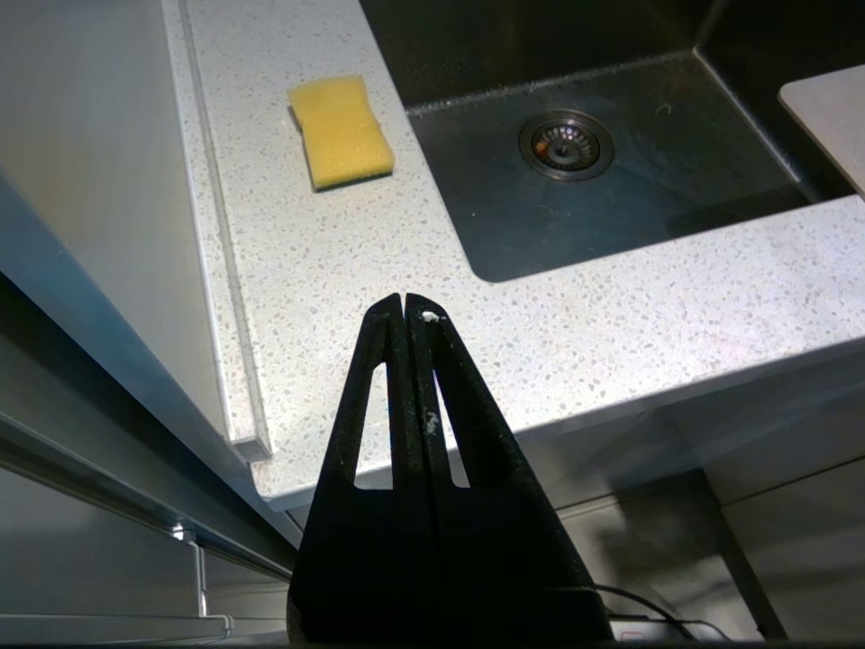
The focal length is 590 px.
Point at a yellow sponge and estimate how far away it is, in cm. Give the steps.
Position in the image: (346, 147)
Edge pixels: (304, 140), (376, 120)
Apparent size = √((376 - 304)² + (140 - 120)²) = 75 px
True size ≈ 5.5 cm
Distance from the camera = focal length × true size / apparent size = 590 × 5.5 / 75 = 43.3 cm
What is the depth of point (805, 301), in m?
0.38
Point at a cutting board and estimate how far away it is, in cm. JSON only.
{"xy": [863, 106], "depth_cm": 46.5}
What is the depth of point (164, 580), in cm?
29.0
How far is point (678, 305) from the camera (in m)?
0.38
